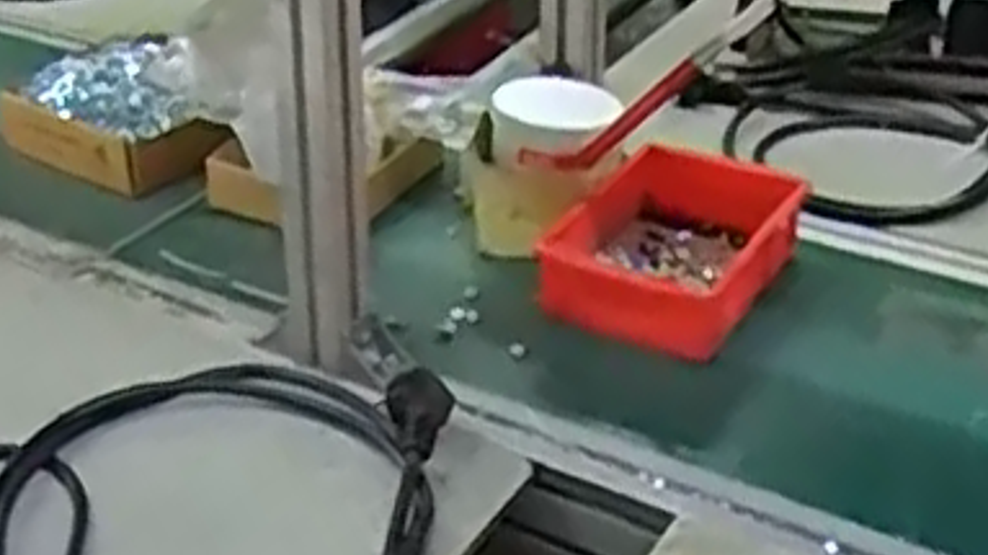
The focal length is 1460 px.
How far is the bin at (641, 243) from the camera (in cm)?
105.1
